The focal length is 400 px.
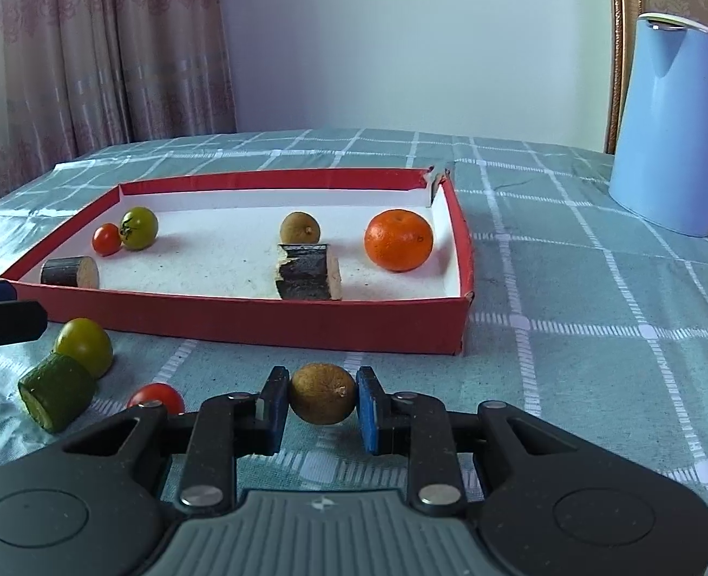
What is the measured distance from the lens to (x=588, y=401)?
0.170m

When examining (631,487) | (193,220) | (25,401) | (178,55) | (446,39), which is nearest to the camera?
(631,487)

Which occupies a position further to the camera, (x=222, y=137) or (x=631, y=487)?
(x=222, y=137)

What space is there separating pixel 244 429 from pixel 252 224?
0.881 ft

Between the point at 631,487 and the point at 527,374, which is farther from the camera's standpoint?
the point at 527,374

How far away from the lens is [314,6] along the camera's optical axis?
1029mm

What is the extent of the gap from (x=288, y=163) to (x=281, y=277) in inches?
12.31

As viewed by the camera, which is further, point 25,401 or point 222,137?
point 222,137

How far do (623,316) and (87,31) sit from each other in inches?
47.34

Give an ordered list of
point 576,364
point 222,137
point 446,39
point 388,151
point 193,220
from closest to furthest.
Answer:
1. point 576,364
2. point 193,220
3. point 388,151
4. point 222,137
5. point 446,39

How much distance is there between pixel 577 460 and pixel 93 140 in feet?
3.819

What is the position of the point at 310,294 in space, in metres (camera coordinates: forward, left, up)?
(0.227, 0.024, -0.004)

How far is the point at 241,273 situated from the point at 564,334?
0.212 m

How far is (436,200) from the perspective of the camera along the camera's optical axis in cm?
34.1

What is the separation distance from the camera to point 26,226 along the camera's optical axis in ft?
1.230

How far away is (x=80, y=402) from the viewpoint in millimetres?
156

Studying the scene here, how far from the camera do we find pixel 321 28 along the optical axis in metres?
1.064

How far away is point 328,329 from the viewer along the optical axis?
199mm

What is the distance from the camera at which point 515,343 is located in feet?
0.685

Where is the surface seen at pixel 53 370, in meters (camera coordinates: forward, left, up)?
(0.152, 0.143, -0.041)

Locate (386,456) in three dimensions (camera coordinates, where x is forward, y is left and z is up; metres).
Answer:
(0.154, -0.014, -0.068)

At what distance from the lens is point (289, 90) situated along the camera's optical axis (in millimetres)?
1225
